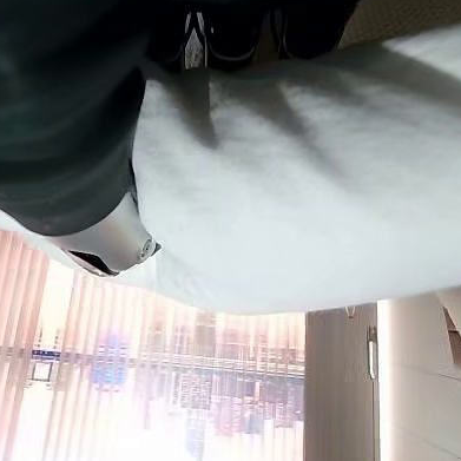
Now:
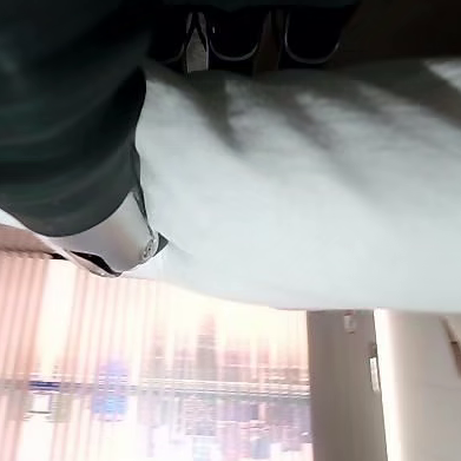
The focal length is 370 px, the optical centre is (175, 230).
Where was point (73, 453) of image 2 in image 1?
[71, 420]
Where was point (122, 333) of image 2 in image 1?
[121, 307]
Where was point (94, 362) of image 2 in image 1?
[95, 334]
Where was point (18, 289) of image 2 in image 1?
[20, 260]
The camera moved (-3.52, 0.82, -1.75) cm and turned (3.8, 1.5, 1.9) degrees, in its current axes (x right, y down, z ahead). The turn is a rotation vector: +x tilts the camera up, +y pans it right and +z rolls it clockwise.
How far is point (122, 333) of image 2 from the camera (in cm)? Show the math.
Match in image 1: (121, 307)
Lens distortion: small
Corrected for the turn = (121, 307) rotated by (-3.8, -1.5, -1.9) degrees = (113, 335)
Shift in x = 113 - 122 = -9 px, too small to triangulate
Depth by eye: about 174.9 cm
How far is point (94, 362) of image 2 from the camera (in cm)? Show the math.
Match in image 1: (95, 334)
Lens distortion: small
Corrected for the turn = (95, 334) rotated by (-3.8, -1.5, -1.9) degrees = (87, 365)
Shift in x = 87 - 94 = -7 px, too small to triangulate
Depth by eye: about 170.7 cm
